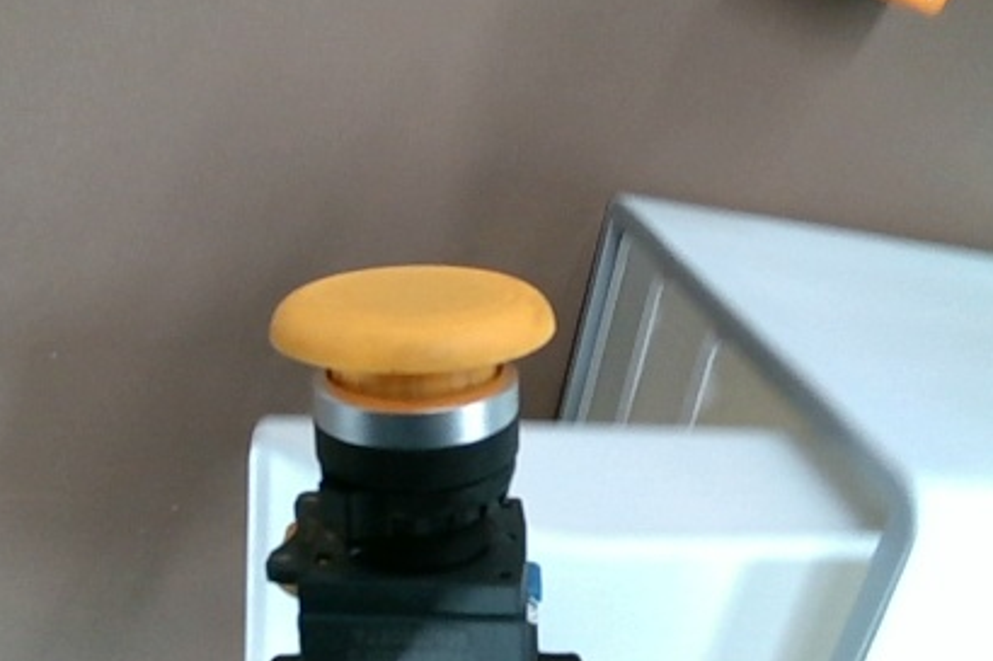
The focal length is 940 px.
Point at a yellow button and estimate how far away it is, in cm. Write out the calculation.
Location: (395, 332)
Edges: (270, 332), (553, 332)
Apparent size = 553 - 270 = 283 px
Actual size ≈ 4.1 cm
Distance from the camera = focal length * actual size / apparent size = 940 * 4.1 / 283 = 13.6 cm
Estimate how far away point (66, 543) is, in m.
0.52
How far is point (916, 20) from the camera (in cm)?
46.9
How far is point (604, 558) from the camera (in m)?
0.23
